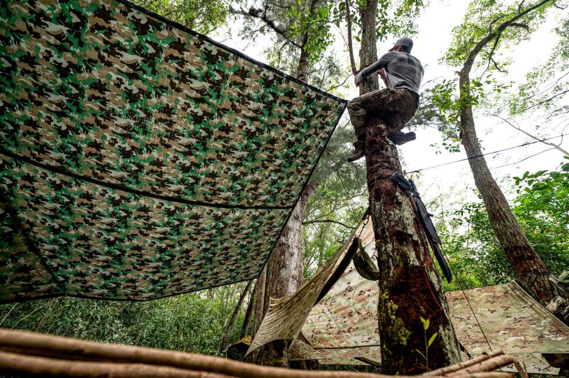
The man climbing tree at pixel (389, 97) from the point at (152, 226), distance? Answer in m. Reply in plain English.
Close to 2.49 meters.
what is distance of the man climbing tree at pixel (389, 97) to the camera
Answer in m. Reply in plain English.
Approximately 2.67 meters.
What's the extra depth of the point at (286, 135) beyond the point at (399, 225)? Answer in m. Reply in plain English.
0.32 meters behind.
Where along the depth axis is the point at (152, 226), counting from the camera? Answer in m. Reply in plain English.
It's roughly 2.50 meters from the lens.
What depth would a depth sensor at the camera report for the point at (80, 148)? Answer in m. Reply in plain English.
2.04 meters.
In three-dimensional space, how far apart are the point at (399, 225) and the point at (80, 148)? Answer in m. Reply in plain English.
Looks like 2.38 meters.
